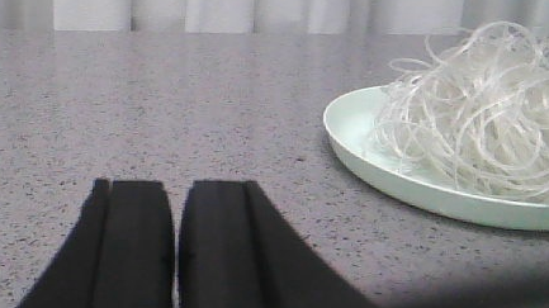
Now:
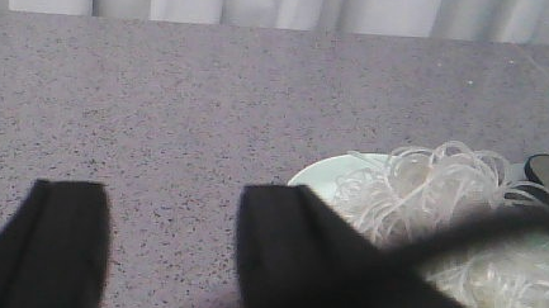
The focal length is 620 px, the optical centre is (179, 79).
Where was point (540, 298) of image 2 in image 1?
out of view
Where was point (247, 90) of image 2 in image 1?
[284, 68]
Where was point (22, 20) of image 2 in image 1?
[66, 36]
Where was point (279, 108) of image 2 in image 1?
[317, 76]
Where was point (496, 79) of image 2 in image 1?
hidden
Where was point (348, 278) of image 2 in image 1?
on the gripper
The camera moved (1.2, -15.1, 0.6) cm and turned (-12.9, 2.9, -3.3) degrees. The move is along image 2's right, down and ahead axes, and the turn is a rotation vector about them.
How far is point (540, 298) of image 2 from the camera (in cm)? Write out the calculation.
Match in image 1: out of view, so can't triangulate
Depth by eye ~ 31.3 cm
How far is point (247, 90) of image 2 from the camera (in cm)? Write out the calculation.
Match in image 1: (284, 68)
Lens distortion: small
With the camera's turn undone = (284, 68) rotated by (12.9, -2.9, 3.3) degrees = (259, -69)
Shift in y = -69 - 90 = -159 px
Pixels from centre = -69 - 79 = -148 px
Depth = (focal length * move down - pixels from centre * move ahead) / shift = (620 * (-15.1) - (-148) * 0.6) / (-159) = (-9362 - (-88.8)) / (-159) = -9273.2 / (-159) = 58.3 cm
